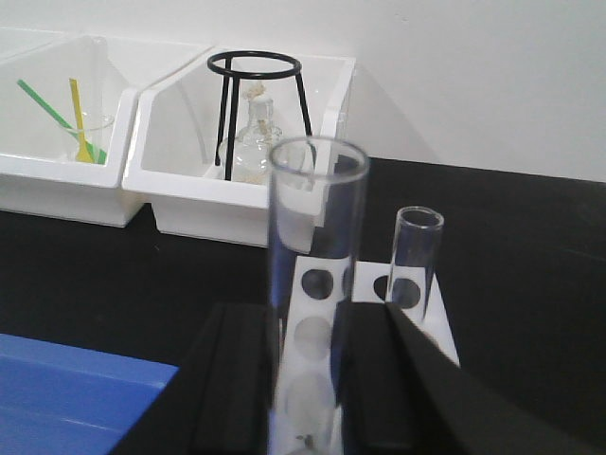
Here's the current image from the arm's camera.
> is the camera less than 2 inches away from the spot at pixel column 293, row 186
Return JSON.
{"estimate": false}
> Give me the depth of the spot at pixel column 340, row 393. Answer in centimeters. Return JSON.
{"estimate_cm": 9.6}
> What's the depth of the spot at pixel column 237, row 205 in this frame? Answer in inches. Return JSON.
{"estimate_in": 13.4}
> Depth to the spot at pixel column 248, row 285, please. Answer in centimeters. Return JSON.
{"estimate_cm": 34.4}
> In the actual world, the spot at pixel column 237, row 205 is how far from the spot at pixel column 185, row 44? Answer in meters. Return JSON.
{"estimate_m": 0.269}
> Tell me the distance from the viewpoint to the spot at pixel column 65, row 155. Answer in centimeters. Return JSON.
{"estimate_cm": 49.5}
